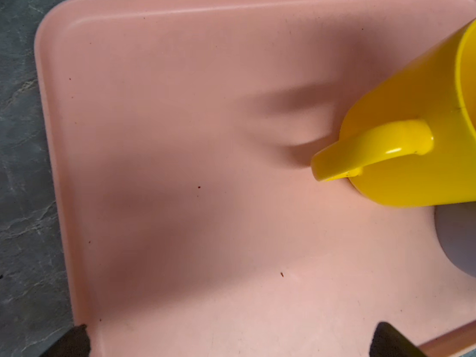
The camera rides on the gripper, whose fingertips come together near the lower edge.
> I want to know how far the tray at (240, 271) is from the camera. (Unit: centimetres) No need to be exact. Leave out the unit.
19
> In the direction the gripper is pointing, how far off is the yellow cup? (Unit: centimetres) No need to be exact. Leave out the unit.
6
> Do you need to move left to be aligned with the yellow cup? (yes/no)
no
